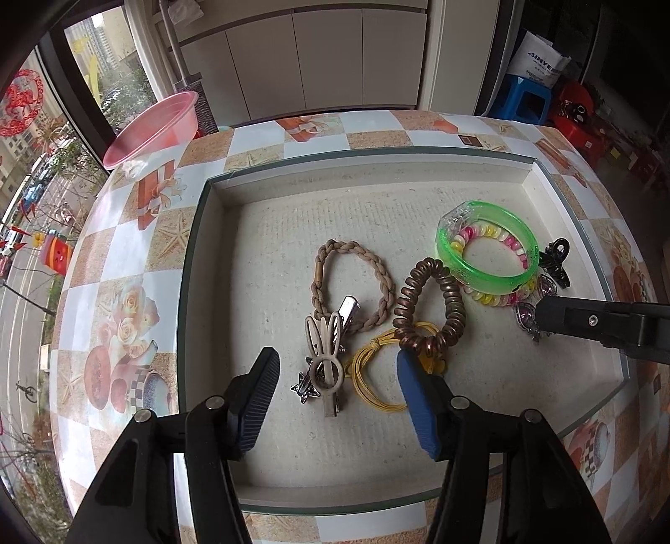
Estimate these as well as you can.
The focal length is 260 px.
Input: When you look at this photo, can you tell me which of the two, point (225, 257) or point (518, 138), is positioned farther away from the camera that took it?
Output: Point (518, 138) is the more distant one.
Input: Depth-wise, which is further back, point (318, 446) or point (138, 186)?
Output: Point (138, 186) sits farther back.
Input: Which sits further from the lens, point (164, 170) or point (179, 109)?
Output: Point (179, 109) is further.
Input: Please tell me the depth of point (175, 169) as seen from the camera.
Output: Roughly 22.3 centimetres.
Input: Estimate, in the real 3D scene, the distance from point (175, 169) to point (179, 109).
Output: I get 76.1 centimetres.
